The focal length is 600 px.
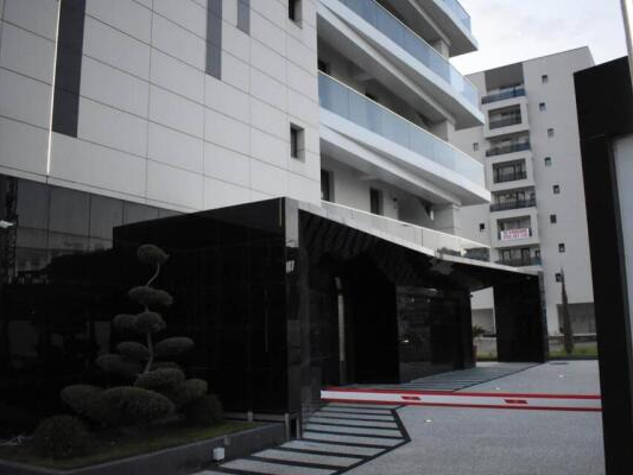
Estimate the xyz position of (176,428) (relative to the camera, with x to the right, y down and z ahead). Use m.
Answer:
(-2.37, 3.23, 10.23)

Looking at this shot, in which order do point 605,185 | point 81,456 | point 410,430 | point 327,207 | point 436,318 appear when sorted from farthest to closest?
point 436,318
point 327,207
point 410,430
point 81,456
point 605,185

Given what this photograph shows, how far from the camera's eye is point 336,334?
1932cm

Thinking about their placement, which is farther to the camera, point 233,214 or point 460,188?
point 460,188

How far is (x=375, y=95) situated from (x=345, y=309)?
32.7 ft

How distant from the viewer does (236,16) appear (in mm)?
15649

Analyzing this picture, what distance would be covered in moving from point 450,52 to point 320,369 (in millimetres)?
24125

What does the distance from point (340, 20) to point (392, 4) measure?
296 inches

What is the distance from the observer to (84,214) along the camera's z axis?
11331 millimetres

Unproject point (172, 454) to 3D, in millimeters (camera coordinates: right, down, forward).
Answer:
(-1999, 3020, 8416)

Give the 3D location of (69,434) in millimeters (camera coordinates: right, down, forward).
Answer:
(-3237, 2579, 7973)

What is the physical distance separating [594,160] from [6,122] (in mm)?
9363

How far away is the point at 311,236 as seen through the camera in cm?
1252

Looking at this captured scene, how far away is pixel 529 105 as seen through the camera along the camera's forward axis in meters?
61.4

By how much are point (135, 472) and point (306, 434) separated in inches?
159

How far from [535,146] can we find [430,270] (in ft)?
145

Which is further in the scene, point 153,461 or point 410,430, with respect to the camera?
point 410,430

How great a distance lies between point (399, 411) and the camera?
547 inches

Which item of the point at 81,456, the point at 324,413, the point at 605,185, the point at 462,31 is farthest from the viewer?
the point at 462,31

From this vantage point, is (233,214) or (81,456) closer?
(81,456)

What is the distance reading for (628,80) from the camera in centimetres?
532

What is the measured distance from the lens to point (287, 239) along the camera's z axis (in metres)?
11.1

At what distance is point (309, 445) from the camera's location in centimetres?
1017
